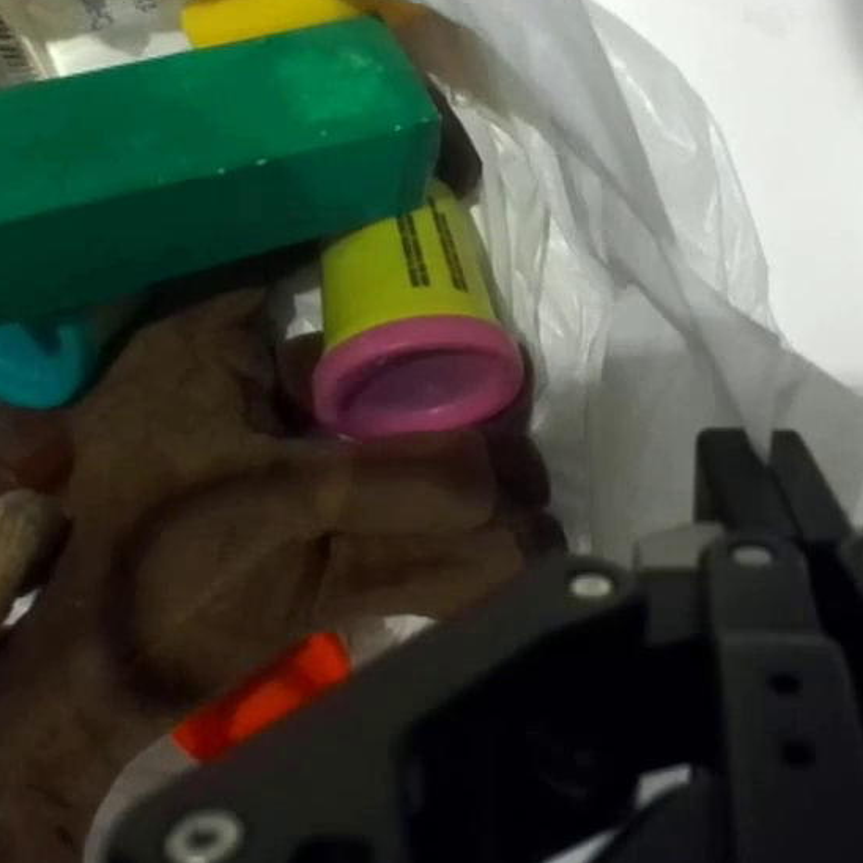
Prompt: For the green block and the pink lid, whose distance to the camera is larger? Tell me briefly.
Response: The pink lid is further away.

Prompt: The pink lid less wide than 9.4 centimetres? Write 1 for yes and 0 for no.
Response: 1

